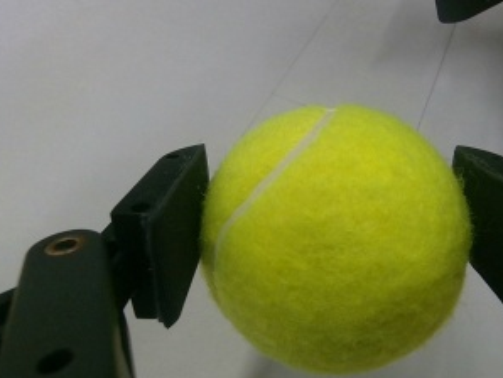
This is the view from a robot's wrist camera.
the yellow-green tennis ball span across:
67 millimetres.
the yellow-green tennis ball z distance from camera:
79 millimetres.
